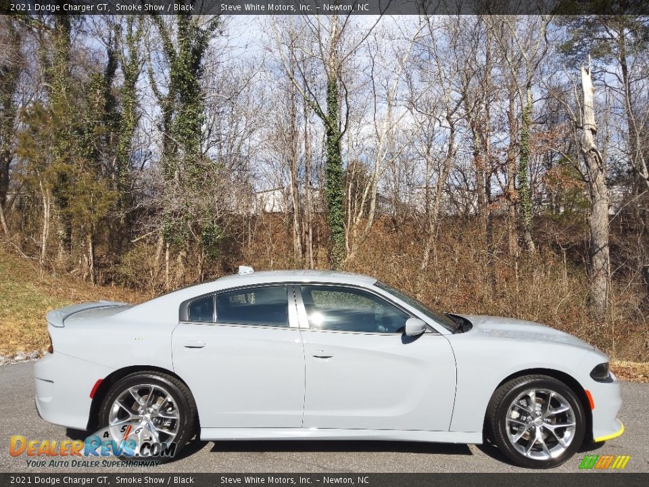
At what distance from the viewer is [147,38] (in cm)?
2186

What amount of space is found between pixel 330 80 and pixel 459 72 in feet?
27.1

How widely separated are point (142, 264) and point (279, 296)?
1660 centimetres

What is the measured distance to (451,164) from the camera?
80.0 feet

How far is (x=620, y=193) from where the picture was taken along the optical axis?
2609 cm

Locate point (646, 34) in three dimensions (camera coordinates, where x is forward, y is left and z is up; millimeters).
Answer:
(19484, -12720, 8236)

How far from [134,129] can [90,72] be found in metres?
2.89

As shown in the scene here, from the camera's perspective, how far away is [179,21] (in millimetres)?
19578

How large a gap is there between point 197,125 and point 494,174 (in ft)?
45.2

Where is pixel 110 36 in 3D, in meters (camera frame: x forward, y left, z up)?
(22.16, 9.61, 9.27)

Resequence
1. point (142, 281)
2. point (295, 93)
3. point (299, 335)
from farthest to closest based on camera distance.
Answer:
point (295, 93), point (142, 281), point (299, 335)

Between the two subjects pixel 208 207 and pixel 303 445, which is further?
pixel 208 207

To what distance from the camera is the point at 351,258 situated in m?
17.0

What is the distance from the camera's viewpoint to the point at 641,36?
768 inches

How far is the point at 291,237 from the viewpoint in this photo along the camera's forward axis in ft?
84.7

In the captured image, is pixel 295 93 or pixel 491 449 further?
pixel 295 93

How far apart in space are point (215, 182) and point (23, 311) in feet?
27.3

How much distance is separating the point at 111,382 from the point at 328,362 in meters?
1.78

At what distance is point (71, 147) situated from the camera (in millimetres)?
18828

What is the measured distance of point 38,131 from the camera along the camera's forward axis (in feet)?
60.2

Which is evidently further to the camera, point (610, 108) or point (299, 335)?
point (610, 108)

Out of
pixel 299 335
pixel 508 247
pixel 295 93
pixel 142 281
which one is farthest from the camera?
pixel 295 93

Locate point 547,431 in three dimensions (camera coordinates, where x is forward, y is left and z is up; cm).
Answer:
(393, -178, -149)
